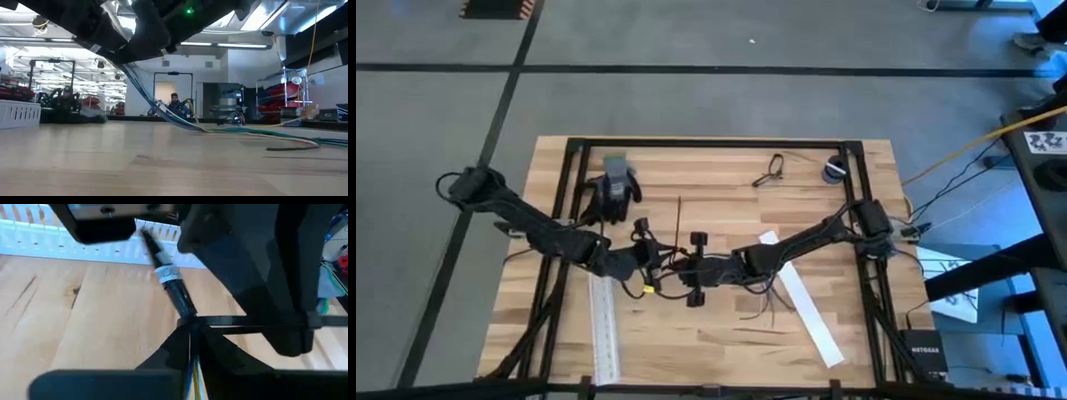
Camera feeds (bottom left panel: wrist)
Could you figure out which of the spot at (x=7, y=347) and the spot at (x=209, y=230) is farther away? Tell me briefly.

The spot at (x=7, y=347), it's more distant.

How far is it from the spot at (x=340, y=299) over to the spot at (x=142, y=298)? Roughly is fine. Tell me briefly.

Best guess: 453 millimeters.

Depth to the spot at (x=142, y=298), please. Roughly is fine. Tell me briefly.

Roughly 251 millimeters.

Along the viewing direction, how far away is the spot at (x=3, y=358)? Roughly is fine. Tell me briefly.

Estimated at 166 millimeters.

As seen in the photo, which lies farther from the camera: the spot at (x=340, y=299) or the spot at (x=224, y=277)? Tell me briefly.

The spot at (x=340, y=299), I'd say.

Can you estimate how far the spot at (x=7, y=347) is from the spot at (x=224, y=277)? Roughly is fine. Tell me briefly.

About 201 millimeters.

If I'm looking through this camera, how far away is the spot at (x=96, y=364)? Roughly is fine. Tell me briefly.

About 186 millimeters.

